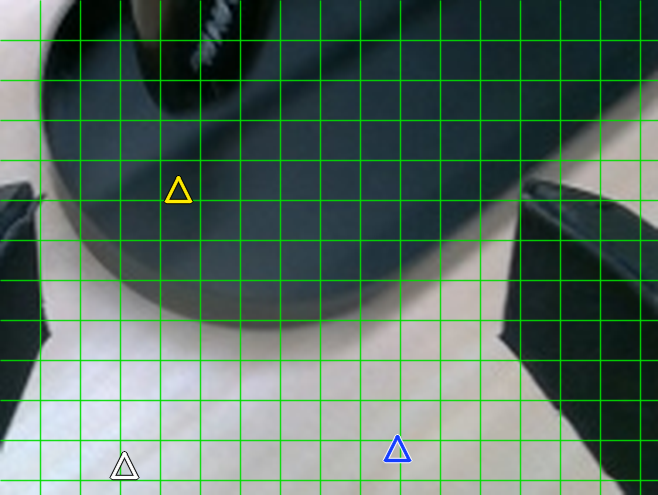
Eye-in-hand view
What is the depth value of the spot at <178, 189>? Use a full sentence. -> From the viewpoint of this photo, the spot at <178, 189> is 25.6 centimeters away.
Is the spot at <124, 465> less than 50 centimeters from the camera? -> yes
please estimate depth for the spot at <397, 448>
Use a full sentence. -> Seen from the camera, the spot at <397, 448> lies at a depth of 24.0 centimeters.
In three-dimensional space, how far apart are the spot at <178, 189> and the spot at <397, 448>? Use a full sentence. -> In the real scene, the spot at <178, 189> and the spot at <397, 448> are separated by 11.1 centimeters, point to point.
